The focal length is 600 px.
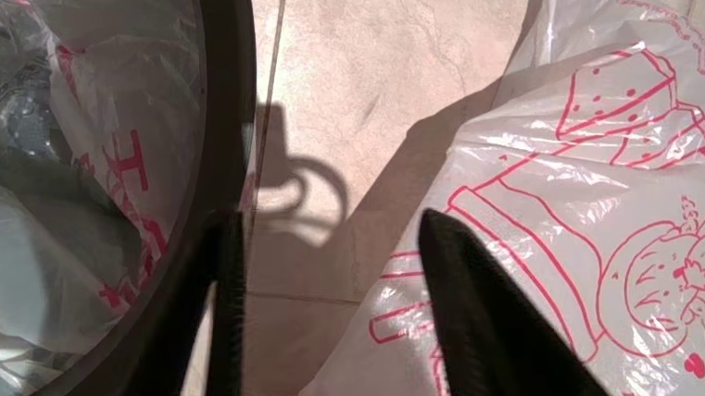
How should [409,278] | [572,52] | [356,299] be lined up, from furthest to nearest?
1. [356,299]
2. [572,52]
3. [409,278]

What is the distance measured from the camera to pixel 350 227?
46.5 cm

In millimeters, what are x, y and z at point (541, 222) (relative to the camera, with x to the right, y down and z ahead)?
(113, 16, 374)

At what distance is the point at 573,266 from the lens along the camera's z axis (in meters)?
0.383

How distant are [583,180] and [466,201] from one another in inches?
2.80

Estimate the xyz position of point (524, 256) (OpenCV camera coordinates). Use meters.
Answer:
(0.103, 0.036, 0.371)

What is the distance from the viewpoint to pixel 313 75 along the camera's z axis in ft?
1.395

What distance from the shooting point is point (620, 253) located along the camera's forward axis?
38.7 cm

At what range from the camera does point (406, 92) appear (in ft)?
1.451

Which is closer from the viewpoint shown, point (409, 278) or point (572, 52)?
point (409, 278)

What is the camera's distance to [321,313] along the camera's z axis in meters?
0.482

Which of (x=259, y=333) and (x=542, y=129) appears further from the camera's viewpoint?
(x=259, y=333)

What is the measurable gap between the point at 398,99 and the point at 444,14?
0.212 ft

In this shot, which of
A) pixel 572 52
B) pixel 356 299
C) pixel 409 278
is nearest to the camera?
pixel 409 278

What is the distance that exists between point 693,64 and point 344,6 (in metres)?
0.220

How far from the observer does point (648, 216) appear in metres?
0.381

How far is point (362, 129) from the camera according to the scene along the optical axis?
17.39 inches

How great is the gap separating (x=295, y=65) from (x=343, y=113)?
0.048 metres

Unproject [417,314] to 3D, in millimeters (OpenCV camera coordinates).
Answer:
(39, 71, 363)

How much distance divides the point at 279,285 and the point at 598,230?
231 mm

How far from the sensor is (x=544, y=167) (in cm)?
37.6

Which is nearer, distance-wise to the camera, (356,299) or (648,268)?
(648,268)

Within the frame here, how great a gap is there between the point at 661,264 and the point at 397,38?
229mm
